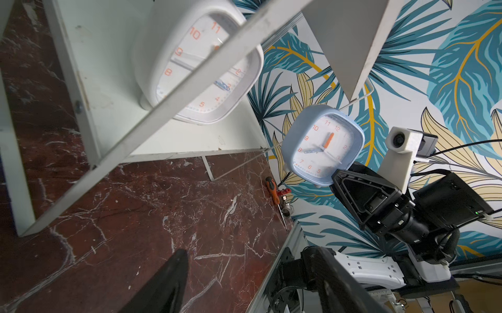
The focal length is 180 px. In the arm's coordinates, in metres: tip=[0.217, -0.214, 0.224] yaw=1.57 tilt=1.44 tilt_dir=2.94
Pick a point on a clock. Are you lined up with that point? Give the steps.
Clock: at (323, 142)
Where the gripper would land if lowered vertically: (78, 310)
Gap right in the image: about 0.086 m
Gap up in the image: about 0.146 m
Image right, in the arm's axes = (cos(yaw), sin(yaw)) = (cos(1.57), sin(1.57)) = (0.001, 1.000)
Image up, in the arm's axes = (-sin(yaw), cos(yaw)) = (-1.000, 0.001)
Move = gap right * image right + gap up * image up = 0.086 * (0.001, 1.000) + 0.146 * (-1.000, 0.001) = (-0.146, 0.086) m
Goal = tip + move = (0.217, -0.214) + (-0.146, 0.086) = (0.071, -0.128) m
Distance to move = sqrt((-0.146)^2 + 0.086^2) = 0.169 m
Lined up (within 0.02 m)? 0.169 >= 0.02, so no
